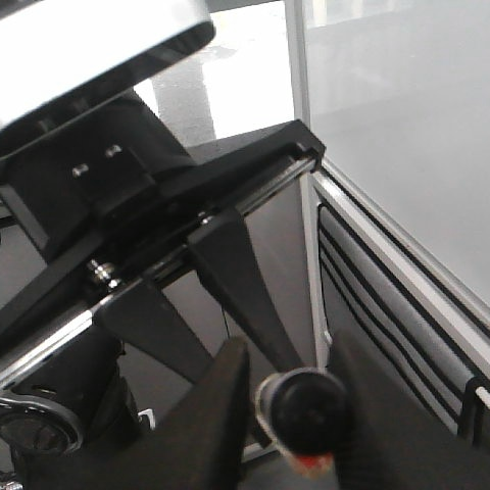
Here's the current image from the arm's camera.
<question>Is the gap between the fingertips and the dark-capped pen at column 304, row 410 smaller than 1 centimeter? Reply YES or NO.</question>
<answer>NO</answer>
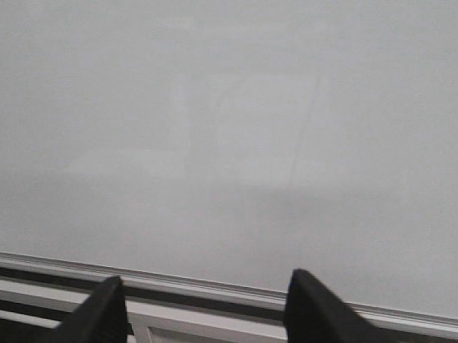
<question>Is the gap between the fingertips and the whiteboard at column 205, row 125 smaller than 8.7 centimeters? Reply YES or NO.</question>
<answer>NO</answer>
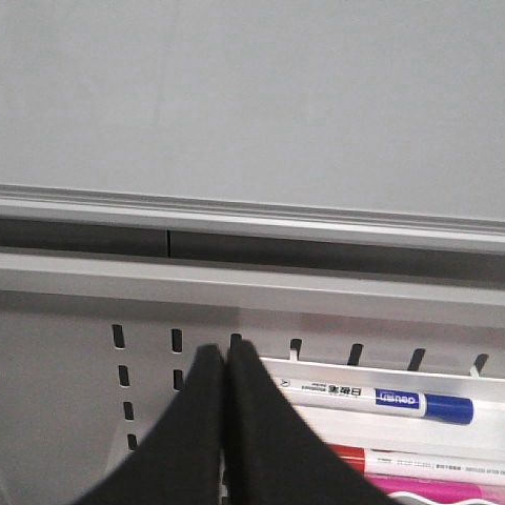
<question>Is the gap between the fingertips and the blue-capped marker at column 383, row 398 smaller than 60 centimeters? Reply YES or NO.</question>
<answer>YES</answer>
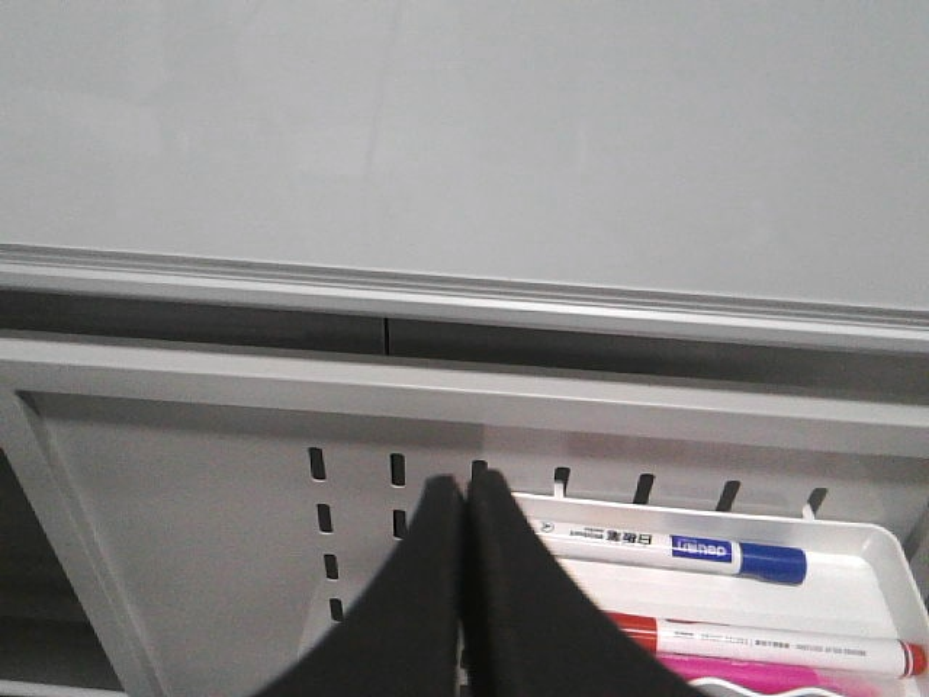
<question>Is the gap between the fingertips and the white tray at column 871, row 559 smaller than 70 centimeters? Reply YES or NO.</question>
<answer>YES</answer>
